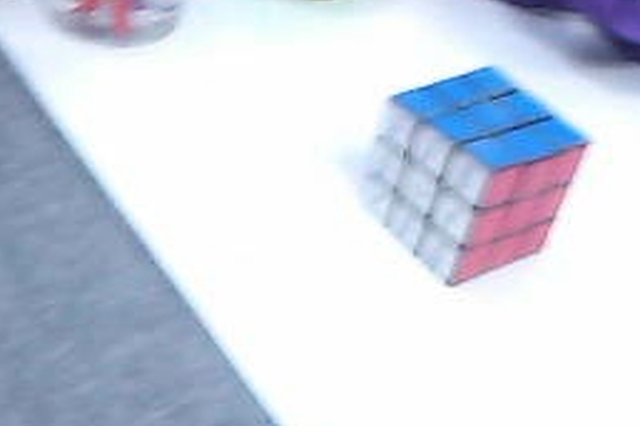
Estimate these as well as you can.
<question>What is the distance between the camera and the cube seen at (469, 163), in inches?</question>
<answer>16.6 in</answer>
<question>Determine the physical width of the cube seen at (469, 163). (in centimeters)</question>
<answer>8.3 cm</answer>
